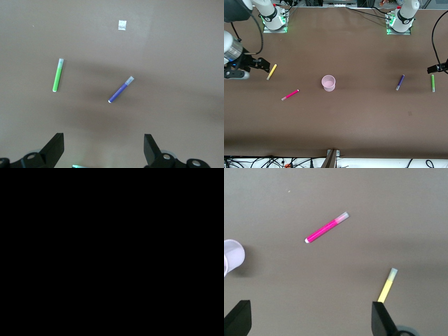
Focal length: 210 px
Approach-axis distance from fingertips to the yellow pen at [386, 284], please. Give it in millimetres.

Roughly 379 millimetres.

So is the yellow pen at [386, 284] left of the fingers, or right of them?

Right.

